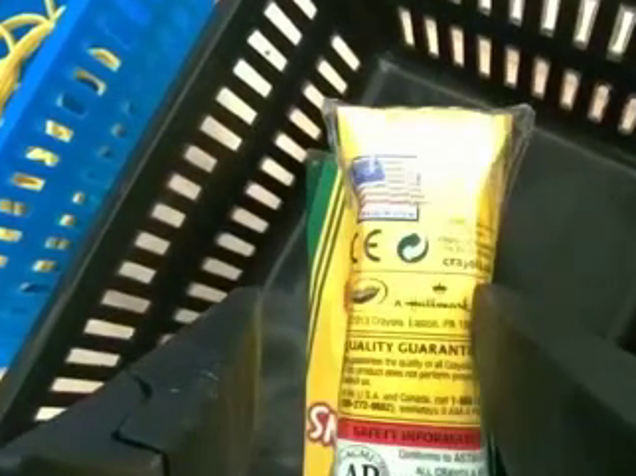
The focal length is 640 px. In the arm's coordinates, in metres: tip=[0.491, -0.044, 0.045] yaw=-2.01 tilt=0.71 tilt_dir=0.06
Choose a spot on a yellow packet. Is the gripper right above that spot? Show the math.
Yellow packet: pixel (411, 317)
Going straight down, the gripper lands at: (384, 321)
Error right in the picture ≈ 0.005 m
Error up in the picture ≈ 0.000 m
Picture right, in the arm's axes = (cos(yaw), sin(yaw)) = (cos(-2.01), sin(-2.01)) = (-0.425, -0.905)
Picture up, in the arm's axes = (-sin(yaw), cos(yaw)) = (0.905, -0.425)
Move = error right × picture right + error up × picture up = 0.005 × (-0.425, -0.905) + 0.000 × (0.905, -0.425) = (-0.002, -0.005) m
Target = tip + move = (0.491, -0.044) + (-0.002, -0.005) = (0.489, -0.049) m
Length of the move = √((-0.002)² + (-0.005)²) = 0.005 m
Lined up (within 0.02 m)? 0.005 < 0.02, so yes
